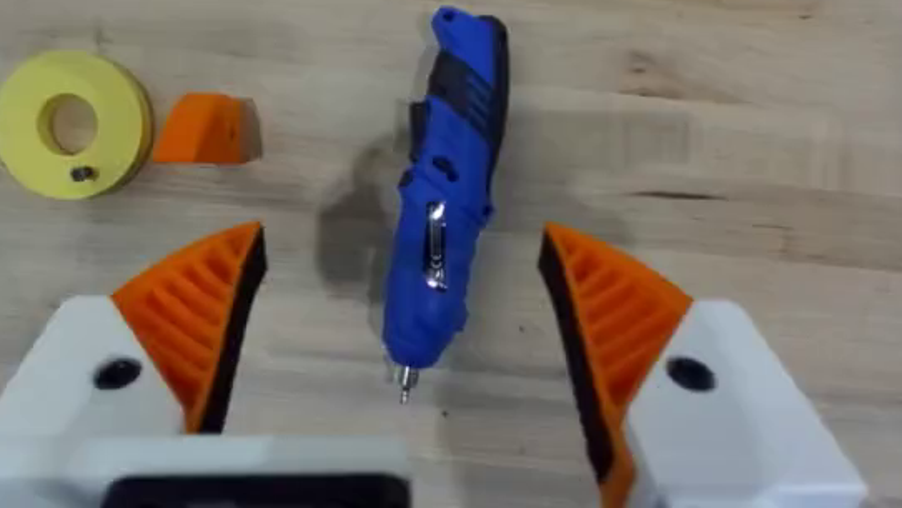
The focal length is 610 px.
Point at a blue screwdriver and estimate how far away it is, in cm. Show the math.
Pixel: (448, 194)
Opposite edges: (419, 372), (473, 15)
Apparent size = sqrt((473 - 419)^2 + (372 - 15)^2) = 361 px
Real size: about 20.1 cm
Distance = focal length * real size / apparent size = 610 * 20.1 / 361 = 34.0 cm
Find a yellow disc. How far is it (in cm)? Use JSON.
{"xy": [72, 124], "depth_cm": 37.3}
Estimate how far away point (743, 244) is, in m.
0.372
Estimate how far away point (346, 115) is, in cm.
37.2
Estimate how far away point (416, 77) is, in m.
0.370
